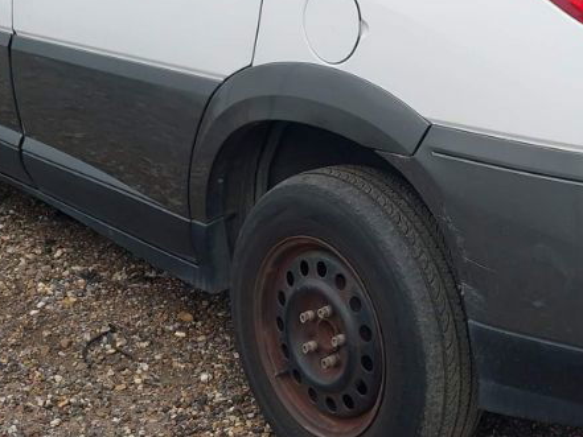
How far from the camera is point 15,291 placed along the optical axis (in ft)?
12.1

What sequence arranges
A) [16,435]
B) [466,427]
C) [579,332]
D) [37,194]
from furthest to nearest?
1. [37,194]
2. [16,435]
3. [466,427]
4. [579,332]

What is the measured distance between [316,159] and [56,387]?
104cm

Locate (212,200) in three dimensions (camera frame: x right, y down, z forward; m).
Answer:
(-0.20, -0.05, 2.76)

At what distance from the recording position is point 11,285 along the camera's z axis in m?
3.73

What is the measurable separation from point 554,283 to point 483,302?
0.60 ft

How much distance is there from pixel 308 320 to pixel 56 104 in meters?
1.22

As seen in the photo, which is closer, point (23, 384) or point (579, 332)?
point (579, 332)

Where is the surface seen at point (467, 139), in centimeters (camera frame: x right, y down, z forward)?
(33, -15, 201)

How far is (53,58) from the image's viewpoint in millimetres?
3217

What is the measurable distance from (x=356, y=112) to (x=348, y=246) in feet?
0.93

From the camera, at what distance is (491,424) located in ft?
9.14

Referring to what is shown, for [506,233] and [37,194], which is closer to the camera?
[506,233]

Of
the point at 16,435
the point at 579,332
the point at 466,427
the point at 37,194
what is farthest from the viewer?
the point at 37,194

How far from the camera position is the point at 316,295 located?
8.08 feet

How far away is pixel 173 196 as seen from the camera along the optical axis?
2880mm

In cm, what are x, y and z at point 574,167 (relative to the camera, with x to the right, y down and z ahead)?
(50, -9, 186)

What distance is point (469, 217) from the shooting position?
2036 mm

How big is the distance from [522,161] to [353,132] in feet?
1.40

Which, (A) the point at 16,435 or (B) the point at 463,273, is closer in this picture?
(B) the point at 463,273

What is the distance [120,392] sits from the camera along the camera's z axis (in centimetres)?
306

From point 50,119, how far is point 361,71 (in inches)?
55.7

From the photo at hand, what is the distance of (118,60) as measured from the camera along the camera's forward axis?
2.95m
